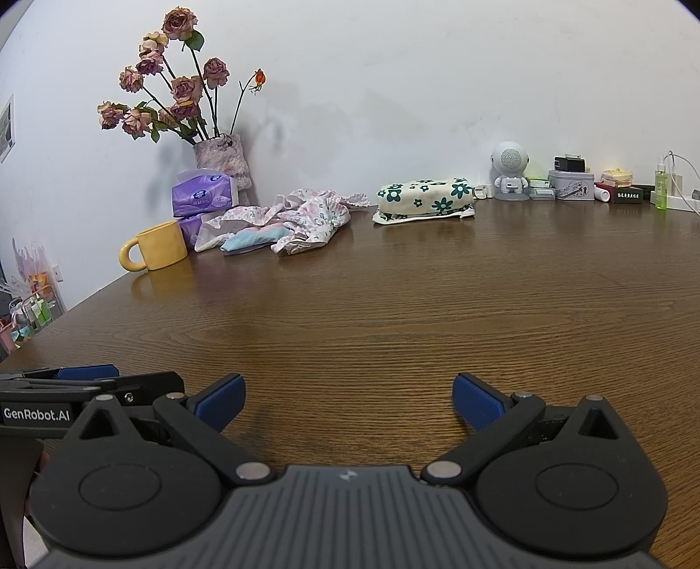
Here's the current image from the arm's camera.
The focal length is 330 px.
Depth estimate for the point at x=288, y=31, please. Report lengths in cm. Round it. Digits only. 62
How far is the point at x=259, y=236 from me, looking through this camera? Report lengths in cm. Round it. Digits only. 53
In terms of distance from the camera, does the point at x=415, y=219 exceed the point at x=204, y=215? no
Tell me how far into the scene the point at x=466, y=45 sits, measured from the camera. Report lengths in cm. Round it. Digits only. 56
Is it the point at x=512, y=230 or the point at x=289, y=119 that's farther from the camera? point at x=289, y=119
